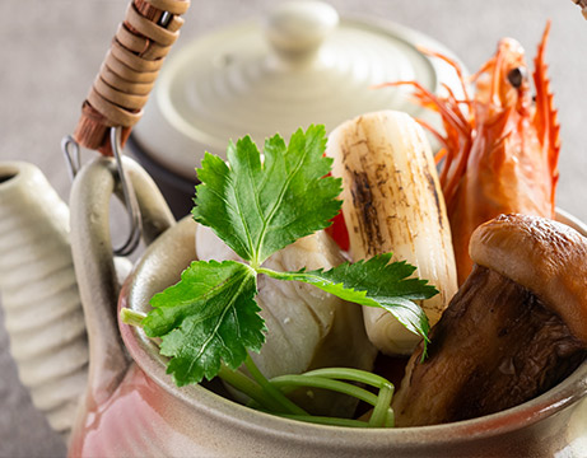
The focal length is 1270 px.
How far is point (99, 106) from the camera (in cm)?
24.8
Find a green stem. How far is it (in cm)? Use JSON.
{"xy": [324, 384], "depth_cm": 20.8}
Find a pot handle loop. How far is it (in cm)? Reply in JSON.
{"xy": [103, 261], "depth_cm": 24.2}
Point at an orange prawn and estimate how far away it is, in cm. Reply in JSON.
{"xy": [494, 143], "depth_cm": 25.5}
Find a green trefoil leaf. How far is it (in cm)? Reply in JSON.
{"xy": [373, 288], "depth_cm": 20.9}
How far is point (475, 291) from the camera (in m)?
0.205
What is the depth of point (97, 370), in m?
0.237
